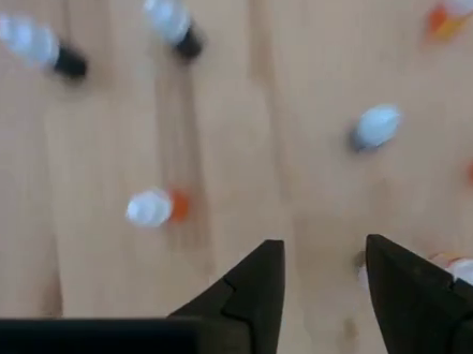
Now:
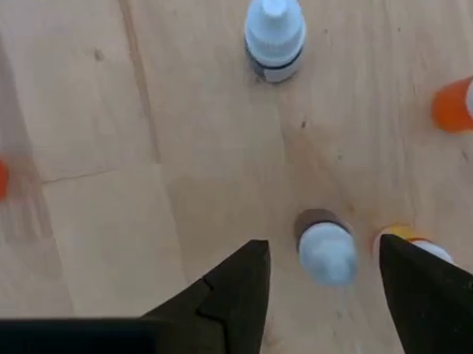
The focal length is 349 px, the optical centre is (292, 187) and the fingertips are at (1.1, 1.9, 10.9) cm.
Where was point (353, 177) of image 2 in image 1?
[417, 216]
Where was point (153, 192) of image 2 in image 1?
[283, 221]
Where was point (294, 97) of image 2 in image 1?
[377, 163]
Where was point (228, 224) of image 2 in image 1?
[333, 246]
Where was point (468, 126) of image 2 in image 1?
out of view
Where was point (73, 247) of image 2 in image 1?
[224, 254]
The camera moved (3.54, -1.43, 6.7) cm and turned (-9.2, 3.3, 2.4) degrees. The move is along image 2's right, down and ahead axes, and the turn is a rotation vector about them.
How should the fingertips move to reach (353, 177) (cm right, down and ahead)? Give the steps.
Same point in image 1: (417, 216)
Lens distortion: small
Corrected for the turn = (417, 216) rotated by (9.2, -3.3, -2.4) degrees = (395, 155)
Disparity in x = 395 - 353 = 42 px
Pixels from centre = 395 - 292 = 103 px
Depth = (focal length * move right - pixels from centre * move ahead) / disparity = (349 * 3.54 - 103 * 6.7) / 42 = (1235.46 - 690.1) / 42 = 545.36 / 42 = 13.0 cm
Right of the camera = (x - centre x) * depth / focal length = (353 - 292) * 13.0 / 349 = 2.3 cm
Down from the camera = (y - centre y) * depth / focal length = (177 - 187) * 13.0 / 349 = -0.4 cm
Offset = (right, down, depth) - fingertips = (2.3, -0.4, 13.0) - (1.1, 1.9, 10.9) = (1.2, -2.3, 2.1) cm
Would closing now pinch that exact spot? no
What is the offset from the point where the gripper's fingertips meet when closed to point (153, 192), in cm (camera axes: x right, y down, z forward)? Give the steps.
Same point in image 1: (283, 221)
Lens distortion: small
Corrected for the turn = (283, 221) rotated by (9.2, -3.3, -2.4) degrees = (263, 166)
Disparity in x = 263 - 153 = 110 px
Pixels from centre = 263 - 292 = -29 px
Depth = (focal length * move right - pixels from centre * move ahead) / disparity = (349 * 3.54 - (-29) * 6.7) / 110 = (1235.46 - (-194.3)) / 110 = 1429.76 / 110 = 13.0 cm
Right of the camera = (x - centre x) * depth / focal length = (153 - 292) * 13.0 / 349 = -5.2 cm
Down from the camera = (y - centre y) * depth / focal length = (192 - 187) * 13.0 / 349 = 0.2 cm
Offset = (right, down, depth) - fingertips = (-5.2, 0.2, 13.0) - (1.1, 1.9, 10.9) = (-6.3, -1.7, 2.1) cm
Would closing now pinch that exact spot? no
